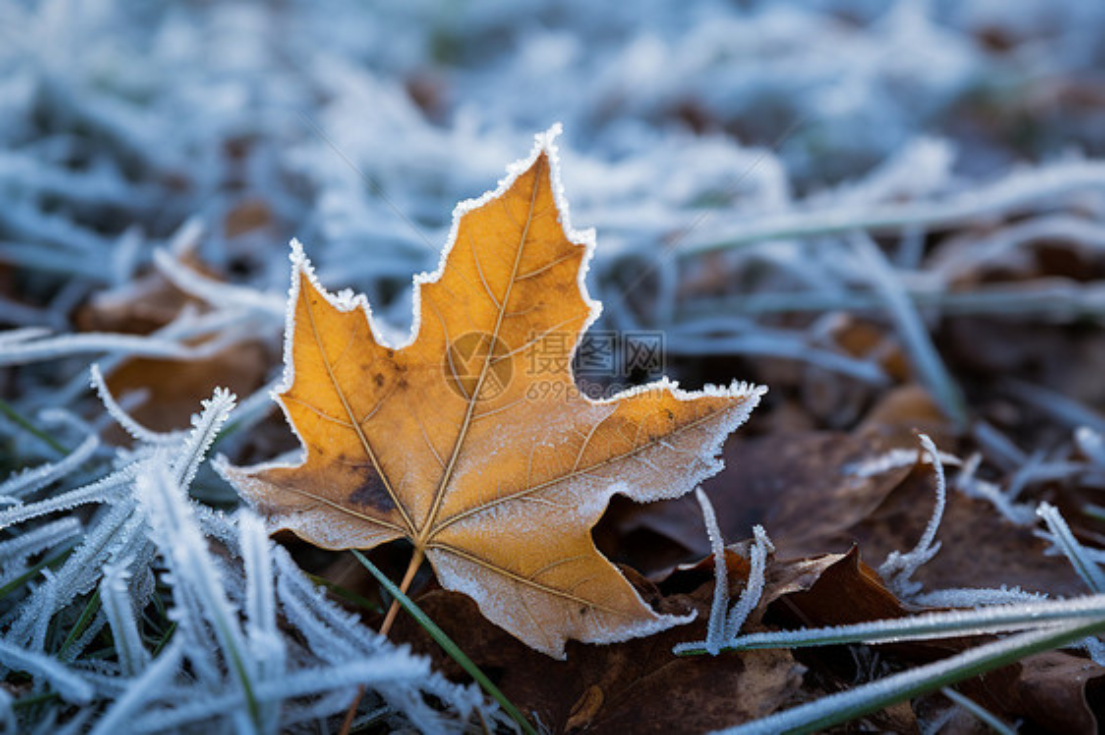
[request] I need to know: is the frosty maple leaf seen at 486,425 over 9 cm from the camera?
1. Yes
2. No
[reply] 1.
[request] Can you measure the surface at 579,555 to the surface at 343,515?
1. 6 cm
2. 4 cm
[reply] 2.
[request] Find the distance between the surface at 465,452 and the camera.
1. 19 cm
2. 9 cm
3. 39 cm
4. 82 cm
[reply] 1.
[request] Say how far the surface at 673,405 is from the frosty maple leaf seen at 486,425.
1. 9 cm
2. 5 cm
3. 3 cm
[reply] 3.
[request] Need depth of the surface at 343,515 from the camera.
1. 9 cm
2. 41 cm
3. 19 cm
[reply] 3.
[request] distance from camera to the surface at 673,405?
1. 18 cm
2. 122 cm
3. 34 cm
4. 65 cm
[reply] 1.
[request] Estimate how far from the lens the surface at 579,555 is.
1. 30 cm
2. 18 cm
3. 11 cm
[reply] 2.
